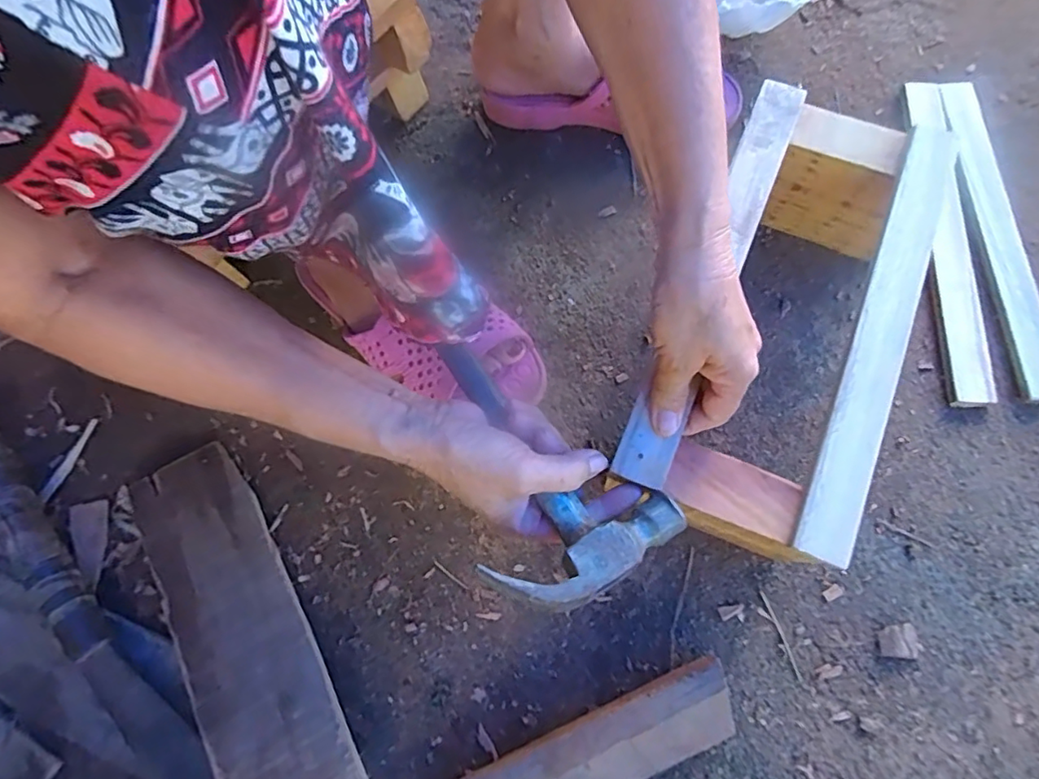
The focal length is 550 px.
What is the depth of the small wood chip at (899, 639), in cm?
42.1
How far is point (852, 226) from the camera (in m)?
0.36
